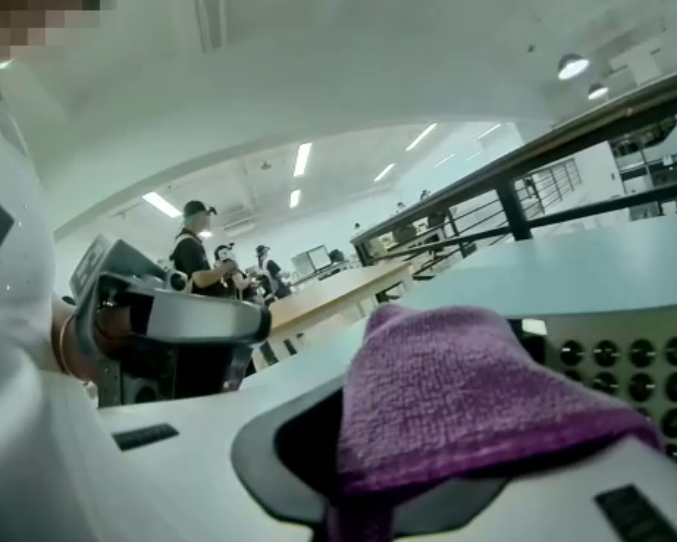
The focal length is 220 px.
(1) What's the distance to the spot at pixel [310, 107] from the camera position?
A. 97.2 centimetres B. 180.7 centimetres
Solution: B.
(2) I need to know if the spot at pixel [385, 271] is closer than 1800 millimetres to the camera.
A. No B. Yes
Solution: B.
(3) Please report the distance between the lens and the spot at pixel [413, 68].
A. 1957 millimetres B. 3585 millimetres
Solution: A.
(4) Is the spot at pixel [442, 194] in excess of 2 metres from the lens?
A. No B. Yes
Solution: A.
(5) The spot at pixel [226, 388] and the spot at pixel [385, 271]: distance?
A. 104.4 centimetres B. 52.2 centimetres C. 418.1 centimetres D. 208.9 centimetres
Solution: A.
